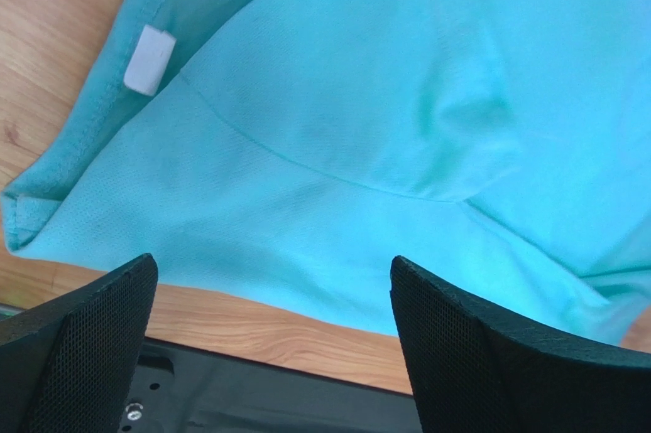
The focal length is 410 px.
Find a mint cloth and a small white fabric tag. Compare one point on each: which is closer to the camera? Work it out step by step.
Mint cloth: at (421, 120), depth ≈ 23.3 cm
Small white fabric tag: at (156, 42), depth ≈ 16.7 cm
Comparison: 16.7 < 23.3
Closer: small white fabric tag
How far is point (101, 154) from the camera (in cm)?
18.7
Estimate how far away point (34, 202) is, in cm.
18.6
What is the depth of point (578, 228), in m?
0.337
